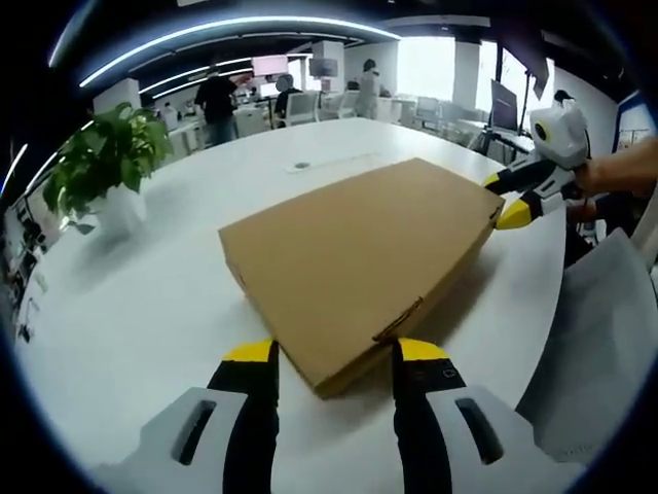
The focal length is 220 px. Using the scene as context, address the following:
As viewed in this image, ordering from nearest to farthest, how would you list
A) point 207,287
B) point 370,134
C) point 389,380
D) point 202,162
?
point 389,380 < point 207,287 < point 202,162 < point 370,134

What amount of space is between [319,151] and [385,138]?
11.86 inches

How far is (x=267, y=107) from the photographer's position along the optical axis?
9.042 ft

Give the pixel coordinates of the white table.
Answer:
(135, 309)

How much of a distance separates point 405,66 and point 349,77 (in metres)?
1.789

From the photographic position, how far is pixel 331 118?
113.32 inches

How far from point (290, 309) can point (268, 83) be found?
3583 mm

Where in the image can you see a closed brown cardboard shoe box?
[361,253]

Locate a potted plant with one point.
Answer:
[102, 165]

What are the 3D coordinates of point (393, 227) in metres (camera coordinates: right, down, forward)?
(0.043, -0.013, 0.162)

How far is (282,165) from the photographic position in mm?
537

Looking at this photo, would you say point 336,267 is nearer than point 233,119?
Yes

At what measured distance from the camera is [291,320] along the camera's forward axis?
0.348 ft

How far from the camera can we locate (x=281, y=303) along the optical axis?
0.114 meters

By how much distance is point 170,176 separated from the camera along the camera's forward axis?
1.913 feet

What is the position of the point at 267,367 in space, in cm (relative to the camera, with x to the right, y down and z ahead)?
(-3.1, 5.4, 8.2)

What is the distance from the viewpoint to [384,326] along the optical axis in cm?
10.3

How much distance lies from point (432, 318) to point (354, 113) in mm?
3604

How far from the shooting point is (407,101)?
152.25 inches

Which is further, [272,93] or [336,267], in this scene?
[272,93]
